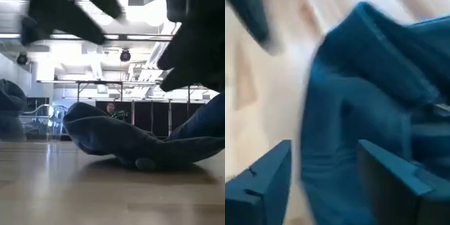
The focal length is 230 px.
Q: depth from camera for the spot at pixel (x=313, y=158)
[centimeters] Round it. Reply in plain English.
A: I'd estimate 18 cm.
Q: Order the spot at pixel (x=234, y=144) and the hat at pixel (x=414, y=103) by distance to the camera: which is closest? Reply in plain English.
A: Looks like the hat at pixel (x=414, y=103).
Q: closer one? the spot at pixel (x=313, y=195) / the spot at pixel (x=322, y=22)
Reply in plain English.
A: Closer: the spot at pixel (x=313, y=195)
Q: Estimate the camera's range to the spot at pixel (x=421, y=14). [centimeters] Round it. Reply in plain English.
A: It's about 23 cm away.
Q: Compute the depth of the spot at pixel (x=318, y=108) in camera coordinates. [centimeters] Round it. Reply in plain English.
A: That's 19 cm.
Q: The spot at pixel (x=322, y=22) from the spot at pixel (x=421, y=14), distance (centimeters)? Round it. Reply in plain English.
A: It's about 10 cm.
